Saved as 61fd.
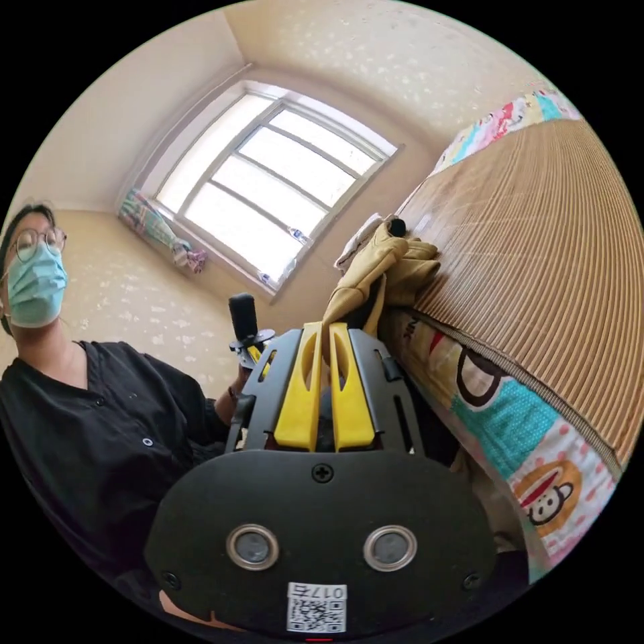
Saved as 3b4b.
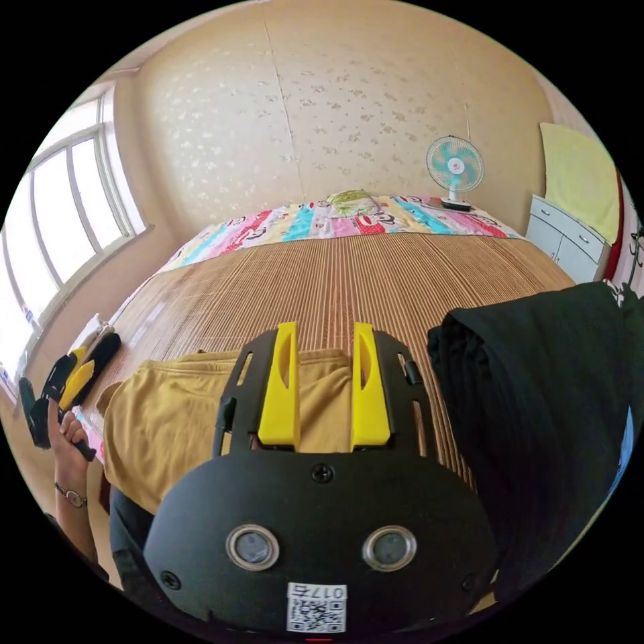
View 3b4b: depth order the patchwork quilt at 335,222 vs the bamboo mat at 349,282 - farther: The patchwork quilt.
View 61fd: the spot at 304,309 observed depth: 1.90 m.
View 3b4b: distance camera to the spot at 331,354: 0.33 m.
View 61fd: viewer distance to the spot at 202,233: 1.73 m.
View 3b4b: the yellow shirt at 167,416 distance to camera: 0.28 m.
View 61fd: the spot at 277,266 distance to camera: 1.87 m.
